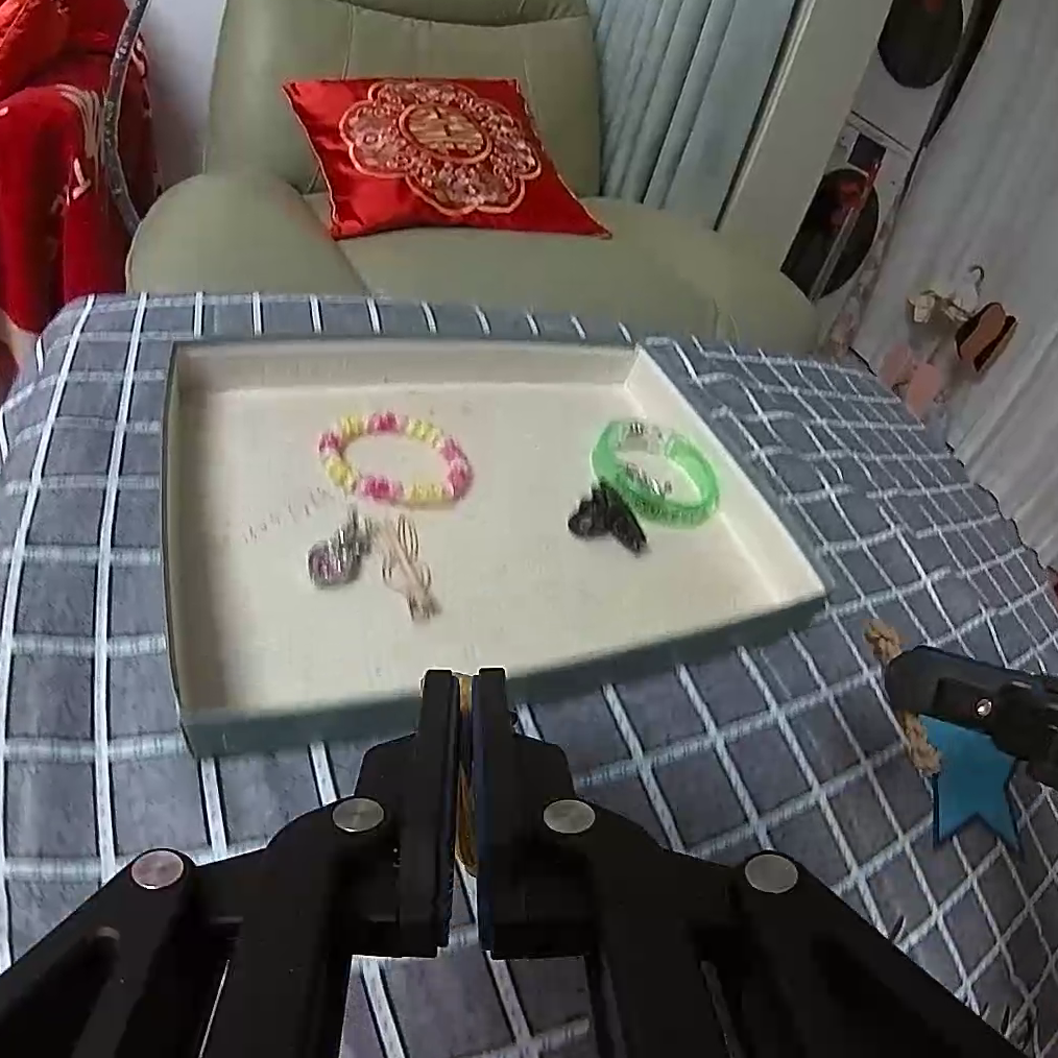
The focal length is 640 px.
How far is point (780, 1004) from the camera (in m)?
0.05
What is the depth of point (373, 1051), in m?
0.14
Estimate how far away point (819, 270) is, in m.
1.47
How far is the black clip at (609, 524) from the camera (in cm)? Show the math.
Actual span ~ 3.9 cm
Edge pixels: (580, 500), (642, 551)
Span in the image = sqrt((642 - 580)**2 + (551 - 500)**2) = 80 px
Depth = focal length * actual span / span in the image = 640 * 3.9 / 80 = 31.2 cm
